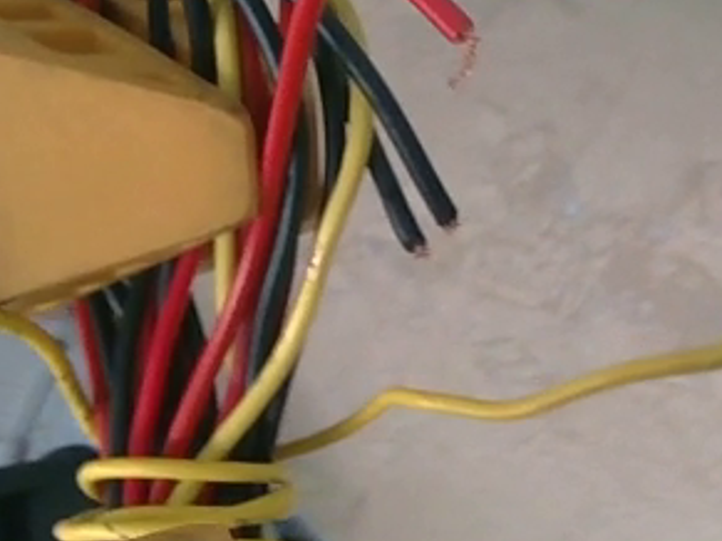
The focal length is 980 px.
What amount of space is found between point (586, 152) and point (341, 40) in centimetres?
33.5

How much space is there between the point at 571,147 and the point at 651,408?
12.9 cm

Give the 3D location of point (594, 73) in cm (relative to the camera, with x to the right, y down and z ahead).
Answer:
(10.9, -9.2, 44.5)

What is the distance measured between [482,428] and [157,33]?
1.113ft

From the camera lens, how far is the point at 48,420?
77.8 centimetres

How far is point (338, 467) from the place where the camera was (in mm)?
525

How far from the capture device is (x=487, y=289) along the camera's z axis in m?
0.469

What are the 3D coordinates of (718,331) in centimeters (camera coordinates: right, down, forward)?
(14.0, 2.4, 37.2)

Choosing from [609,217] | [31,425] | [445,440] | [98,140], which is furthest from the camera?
[31,425]

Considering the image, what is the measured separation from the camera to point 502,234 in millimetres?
469

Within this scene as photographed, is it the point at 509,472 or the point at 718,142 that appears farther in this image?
the point at 509,472

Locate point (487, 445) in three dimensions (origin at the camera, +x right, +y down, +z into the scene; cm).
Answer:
(5.9, 8.0, 45.1)

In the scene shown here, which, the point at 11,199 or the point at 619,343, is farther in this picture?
the point at 619,343

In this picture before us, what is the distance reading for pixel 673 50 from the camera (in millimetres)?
413

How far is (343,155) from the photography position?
0.131m

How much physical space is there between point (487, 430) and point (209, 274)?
32.3cm

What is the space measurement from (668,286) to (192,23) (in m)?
0.306

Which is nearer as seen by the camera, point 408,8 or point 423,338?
point 423,338

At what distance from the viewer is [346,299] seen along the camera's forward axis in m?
0.546

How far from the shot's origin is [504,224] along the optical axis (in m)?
0.468

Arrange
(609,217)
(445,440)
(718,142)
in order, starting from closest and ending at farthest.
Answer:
(718,142), (609,217), (445,440)

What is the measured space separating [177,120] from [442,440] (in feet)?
1.198

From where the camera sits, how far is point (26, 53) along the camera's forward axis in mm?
126
